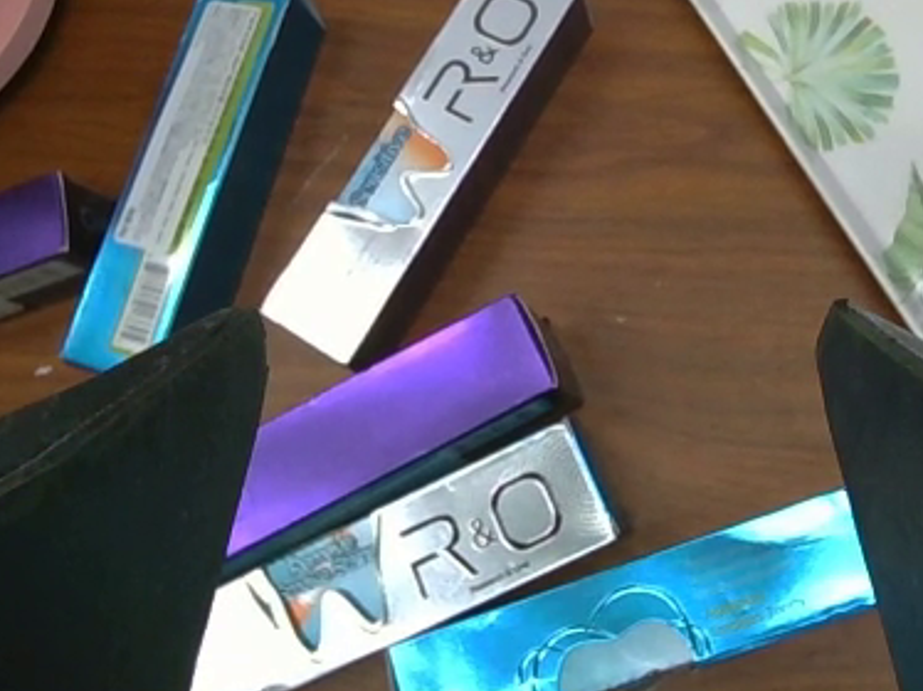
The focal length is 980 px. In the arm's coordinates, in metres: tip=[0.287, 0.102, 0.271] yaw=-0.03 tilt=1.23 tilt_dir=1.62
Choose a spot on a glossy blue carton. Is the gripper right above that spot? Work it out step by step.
Glossy blue carton: at (504, 670)
Where the gripper would land: (682, 466)
Error right in the picture ≈ -0.060 m
Error up in the picture ≈ -0.071 m
Picture right, in the arm's axes = (cos(yaw), sin(yaw)) = (cos(-0.03), sin(-0.03)) = (1.000, -0.030)
Picture up, in the arm's axes = (-sin(yaw), cos(yaw)) = (0.030, 1.000)
Move = error right × picture right + error up × picture up = -0.060 × (1.000, -0.030) + (-0.071) × (0.030, 1.000) = (-0.062, -0.069) m
Goal = tip + move = (0.287, 0.102) + (-0.062, -0.069) = (0.225, 0.033) m
Distance to move = √((-0.062)² + (-0.069)²) = 0.093 m
Lined up (within 0.02 m)? 0.093 ≥ 0.02, so no
